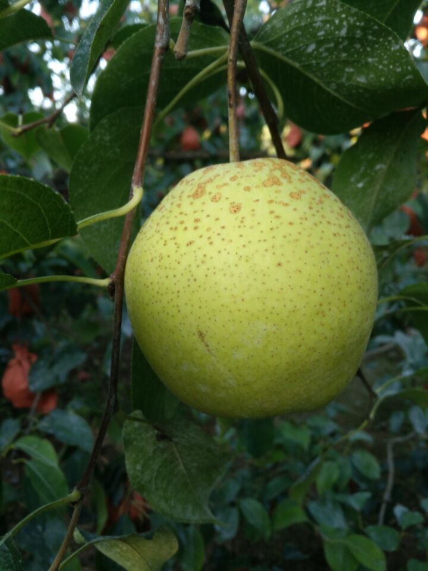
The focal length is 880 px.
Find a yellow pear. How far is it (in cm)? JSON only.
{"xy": [251, 290], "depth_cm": 27.6}
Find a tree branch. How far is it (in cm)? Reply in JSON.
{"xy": [119, 270], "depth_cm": 30.4}
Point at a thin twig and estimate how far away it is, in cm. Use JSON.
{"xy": [390, 473], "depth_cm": 66.7}
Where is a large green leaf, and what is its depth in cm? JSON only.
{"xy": [105, 180], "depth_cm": 36.2}
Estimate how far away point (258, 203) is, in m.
0.288
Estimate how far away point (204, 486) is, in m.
0.328
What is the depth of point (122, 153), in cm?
36.6
